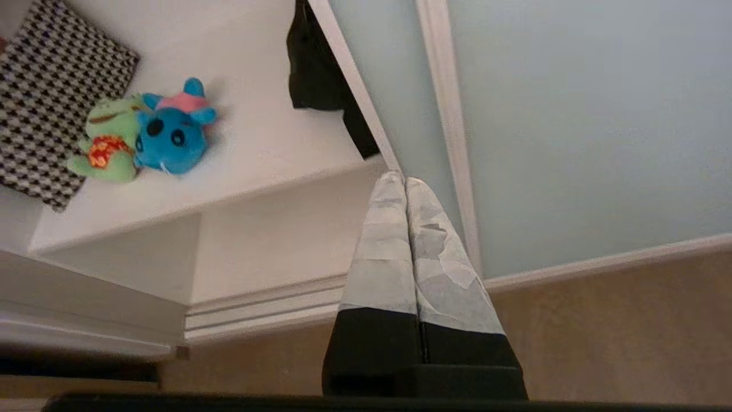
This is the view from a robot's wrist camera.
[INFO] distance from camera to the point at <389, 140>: 17.5 inches
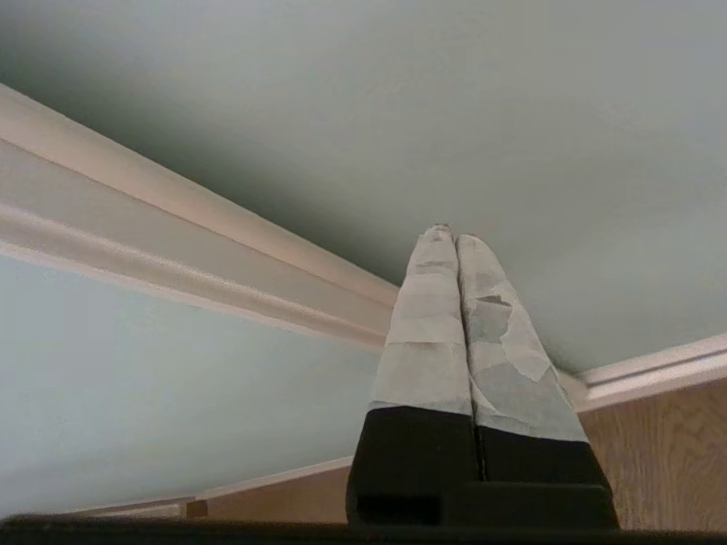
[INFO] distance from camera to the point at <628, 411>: 29.9 inches
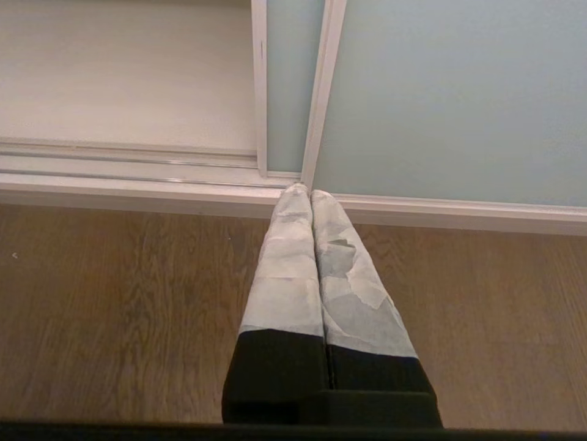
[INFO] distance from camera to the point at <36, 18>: 35.4 inches
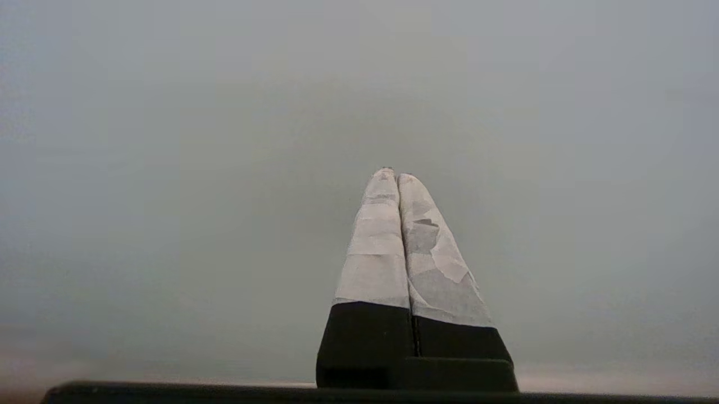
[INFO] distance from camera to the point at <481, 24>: 11.2 inches
